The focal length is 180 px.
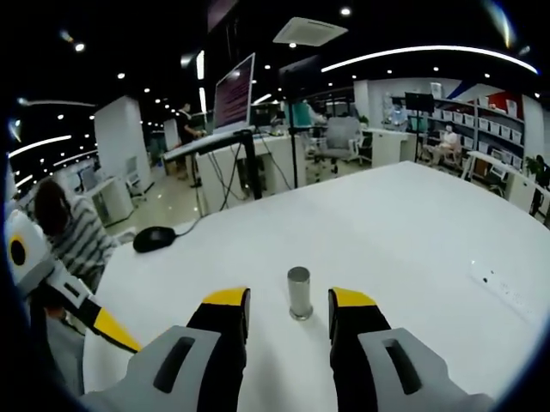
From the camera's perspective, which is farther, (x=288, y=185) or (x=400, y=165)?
(x=288, y=185)

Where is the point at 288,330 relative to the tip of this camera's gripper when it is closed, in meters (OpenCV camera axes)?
(0.001, 0.061, 0.031)

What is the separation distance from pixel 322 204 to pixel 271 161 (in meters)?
1.69

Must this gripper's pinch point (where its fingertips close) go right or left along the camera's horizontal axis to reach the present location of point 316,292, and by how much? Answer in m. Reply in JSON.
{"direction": "right", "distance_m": 0.035}

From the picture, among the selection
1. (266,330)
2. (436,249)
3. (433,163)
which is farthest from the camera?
(433,163)

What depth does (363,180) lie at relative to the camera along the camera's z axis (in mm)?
516

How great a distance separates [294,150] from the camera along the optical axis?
1.73 metres

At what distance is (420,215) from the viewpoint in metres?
0.31

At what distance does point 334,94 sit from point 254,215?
5.93m

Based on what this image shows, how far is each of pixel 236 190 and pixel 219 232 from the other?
64.23 inches

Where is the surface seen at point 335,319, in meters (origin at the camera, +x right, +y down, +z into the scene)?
(0.025, 0.053, 0.074)

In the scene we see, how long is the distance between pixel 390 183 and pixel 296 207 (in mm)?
320

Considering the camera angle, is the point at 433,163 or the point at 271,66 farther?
the point at 271,66

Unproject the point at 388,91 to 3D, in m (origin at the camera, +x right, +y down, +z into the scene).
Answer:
(3.100, -3.506, 3.871)

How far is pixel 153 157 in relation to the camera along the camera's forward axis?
417.5cm

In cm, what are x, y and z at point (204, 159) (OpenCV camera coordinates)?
(-79.0, -50.4, 163.9)

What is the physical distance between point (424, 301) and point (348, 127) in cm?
269.8

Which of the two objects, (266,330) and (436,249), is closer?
(266,330)

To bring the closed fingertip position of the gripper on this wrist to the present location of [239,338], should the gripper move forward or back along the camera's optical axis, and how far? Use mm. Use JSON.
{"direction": "back", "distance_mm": 59}

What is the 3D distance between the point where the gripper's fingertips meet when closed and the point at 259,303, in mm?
87

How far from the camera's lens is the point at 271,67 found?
374.3cm

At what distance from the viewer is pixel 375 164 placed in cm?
297.5

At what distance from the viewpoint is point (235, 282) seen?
0.728 feet

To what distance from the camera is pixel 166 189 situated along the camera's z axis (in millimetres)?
3441

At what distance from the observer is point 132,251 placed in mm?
290

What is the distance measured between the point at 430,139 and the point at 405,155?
146.5 centimetres

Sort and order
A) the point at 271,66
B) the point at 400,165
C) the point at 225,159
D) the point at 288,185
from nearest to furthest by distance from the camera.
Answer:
the point at 400,165, the point at 225,159, the point at 288,185, the point at 271,66
